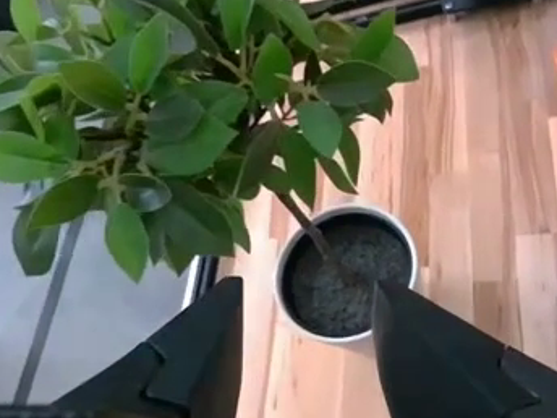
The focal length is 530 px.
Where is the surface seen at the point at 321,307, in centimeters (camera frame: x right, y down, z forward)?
(3.9, 9.0, 48.1)

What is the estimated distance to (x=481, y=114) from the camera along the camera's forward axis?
0.636 metres

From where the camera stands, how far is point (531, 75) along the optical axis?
0.631 m

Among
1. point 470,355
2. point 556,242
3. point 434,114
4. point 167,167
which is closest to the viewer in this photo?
point 470,355

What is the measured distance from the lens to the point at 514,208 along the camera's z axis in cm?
56.7

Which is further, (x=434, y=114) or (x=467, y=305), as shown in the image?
(x=434, y=114)

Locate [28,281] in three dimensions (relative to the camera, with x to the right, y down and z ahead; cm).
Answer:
(-107.9, 31.0, 222.9)

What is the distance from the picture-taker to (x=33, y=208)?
21.5 cm

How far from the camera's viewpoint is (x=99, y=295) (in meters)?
2.016

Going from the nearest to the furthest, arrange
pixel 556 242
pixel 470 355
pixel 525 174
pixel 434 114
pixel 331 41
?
pixel 470 355 → pixel 331 41 → pixel 556 242 → pixel 525 174 → pixel 434 114

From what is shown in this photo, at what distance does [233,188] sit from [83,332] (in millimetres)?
1946

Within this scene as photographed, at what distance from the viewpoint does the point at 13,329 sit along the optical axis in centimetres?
213.0

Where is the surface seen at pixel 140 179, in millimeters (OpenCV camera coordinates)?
(-56, -12, 212)

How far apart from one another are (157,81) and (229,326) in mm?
150

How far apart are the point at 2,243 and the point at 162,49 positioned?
2.563m

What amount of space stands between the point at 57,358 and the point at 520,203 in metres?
1.860

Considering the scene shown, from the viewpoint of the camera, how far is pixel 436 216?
0.601 m

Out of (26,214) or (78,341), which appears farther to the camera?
(78,341)

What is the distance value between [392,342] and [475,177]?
55.2 centimetres

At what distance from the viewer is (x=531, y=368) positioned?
69 millimetres

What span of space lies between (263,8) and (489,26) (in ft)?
1.875

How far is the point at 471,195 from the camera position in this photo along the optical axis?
0.595 m

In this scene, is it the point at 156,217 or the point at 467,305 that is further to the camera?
the point at 467,305
